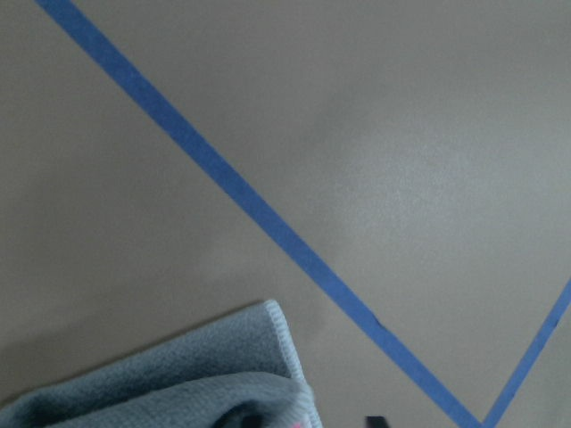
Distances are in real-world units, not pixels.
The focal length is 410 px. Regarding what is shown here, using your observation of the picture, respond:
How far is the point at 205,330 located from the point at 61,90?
0.116 meters

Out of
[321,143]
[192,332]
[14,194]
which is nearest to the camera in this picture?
[14,194]

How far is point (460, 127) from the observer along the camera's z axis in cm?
23.4

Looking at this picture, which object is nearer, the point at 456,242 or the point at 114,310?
the point at 114,310

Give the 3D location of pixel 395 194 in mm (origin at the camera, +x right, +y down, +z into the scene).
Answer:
(58, -11, 219)

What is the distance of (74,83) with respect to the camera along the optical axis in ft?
0.551

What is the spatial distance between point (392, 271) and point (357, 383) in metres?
0.060

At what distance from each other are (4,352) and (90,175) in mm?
76

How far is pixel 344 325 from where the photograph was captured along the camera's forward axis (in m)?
0.208

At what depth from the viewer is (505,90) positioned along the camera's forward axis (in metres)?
0.245

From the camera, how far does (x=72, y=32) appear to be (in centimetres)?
16.8

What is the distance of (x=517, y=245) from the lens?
24.7cm

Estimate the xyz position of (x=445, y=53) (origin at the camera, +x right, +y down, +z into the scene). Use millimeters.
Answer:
(89, -90, 231)

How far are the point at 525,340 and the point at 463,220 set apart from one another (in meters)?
0.086

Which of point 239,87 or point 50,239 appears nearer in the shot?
point 50,239

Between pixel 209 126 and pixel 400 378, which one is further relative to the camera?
pixel 400 378

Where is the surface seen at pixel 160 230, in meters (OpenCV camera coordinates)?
(-0.054, 0.006, 0.179)

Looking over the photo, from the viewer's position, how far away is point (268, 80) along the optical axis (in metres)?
0.196

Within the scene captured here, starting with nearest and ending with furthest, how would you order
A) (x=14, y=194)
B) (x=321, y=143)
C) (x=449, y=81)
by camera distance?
(x=14, y=194)
(x=321, y=143)
(x=449, y=81)

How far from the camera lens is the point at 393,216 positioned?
219 mm

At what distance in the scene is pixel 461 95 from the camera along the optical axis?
0.234 m

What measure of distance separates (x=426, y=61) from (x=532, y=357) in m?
0.187

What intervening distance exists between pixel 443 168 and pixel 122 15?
6.93 inches
